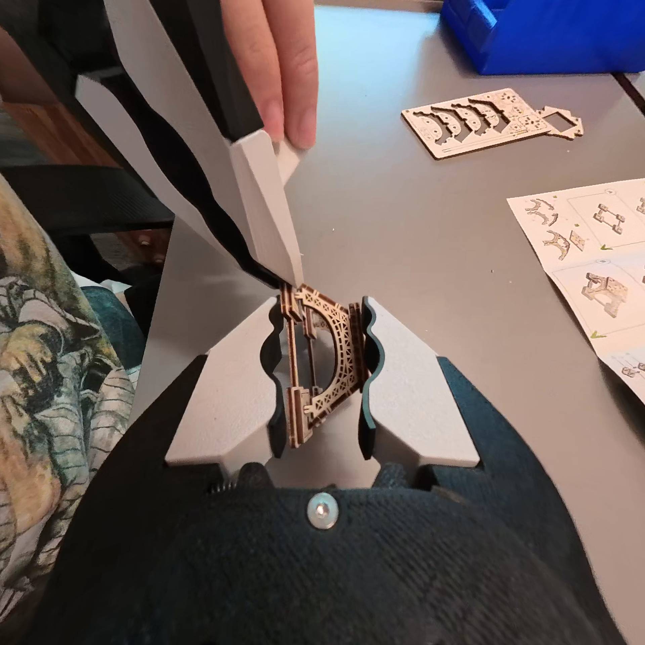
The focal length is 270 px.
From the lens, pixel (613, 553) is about 17.3 centimetres away.
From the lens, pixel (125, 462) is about 6.1 centimetres away.
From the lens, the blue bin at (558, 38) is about 34.9 centimetres away.
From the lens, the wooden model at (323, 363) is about 20.9 centimetres away.
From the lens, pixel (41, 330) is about 16.1 centimetres away.
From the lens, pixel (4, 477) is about 12.5 centimetres away.
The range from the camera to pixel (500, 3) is 45.0 centimetres.
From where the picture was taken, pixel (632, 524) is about 17.9 centimetres away.
